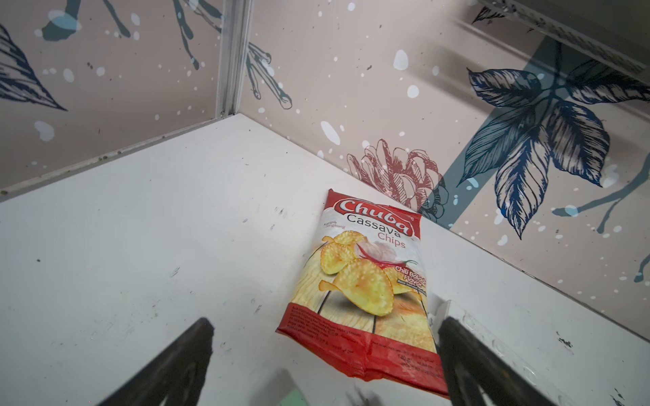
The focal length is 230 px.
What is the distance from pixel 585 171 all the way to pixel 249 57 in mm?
740

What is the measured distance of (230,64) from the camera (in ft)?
1.75

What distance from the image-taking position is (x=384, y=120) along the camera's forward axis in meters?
0.51

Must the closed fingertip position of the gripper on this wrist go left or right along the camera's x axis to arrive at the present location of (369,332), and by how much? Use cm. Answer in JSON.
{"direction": "right", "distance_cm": 4.9}

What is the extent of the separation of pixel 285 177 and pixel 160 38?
30.1cm

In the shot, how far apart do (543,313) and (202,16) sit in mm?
844

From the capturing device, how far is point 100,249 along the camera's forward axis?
0.24 meters

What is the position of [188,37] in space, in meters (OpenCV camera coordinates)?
(-0.256, -0.283, 0.430)

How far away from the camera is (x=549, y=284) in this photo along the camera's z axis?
556 millimetres

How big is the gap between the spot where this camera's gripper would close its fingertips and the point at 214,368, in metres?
0.17

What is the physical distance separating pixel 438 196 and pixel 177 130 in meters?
0.62

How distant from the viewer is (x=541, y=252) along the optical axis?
533mm

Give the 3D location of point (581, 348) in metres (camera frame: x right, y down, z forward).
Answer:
(0.458, 0.250, 0.405)

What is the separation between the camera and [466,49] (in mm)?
417

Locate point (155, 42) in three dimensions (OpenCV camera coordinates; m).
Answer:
(-0.281, -0.244, 0.381)

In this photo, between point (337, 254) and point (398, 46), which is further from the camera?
point (398, 46)

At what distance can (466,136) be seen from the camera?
1.571ft

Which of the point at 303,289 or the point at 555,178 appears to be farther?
the point at 555,178

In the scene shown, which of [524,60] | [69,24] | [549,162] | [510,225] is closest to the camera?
[69,24]

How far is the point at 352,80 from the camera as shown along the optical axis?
0.50 metres

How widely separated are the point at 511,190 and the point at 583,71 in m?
0.22

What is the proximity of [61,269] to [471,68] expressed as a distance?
0.64 m

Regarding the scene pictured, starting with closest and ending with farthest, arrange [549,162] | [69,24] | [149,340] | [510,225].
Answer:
[149,340] → [69,24] → [549,162] → [510,225]

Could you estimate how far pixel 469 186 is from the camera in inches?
20.47

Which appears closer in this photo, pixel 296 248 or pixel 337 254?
pixel 337 254

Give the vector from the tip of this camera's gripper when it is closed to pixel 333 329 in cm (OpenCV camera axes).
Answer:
(1.1, 8.1, 15.1)

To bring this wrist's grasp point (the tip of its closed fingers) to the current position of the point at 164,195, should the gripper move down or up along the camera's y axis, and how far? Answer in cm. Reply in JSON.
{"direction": "up", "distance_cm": 5.4}
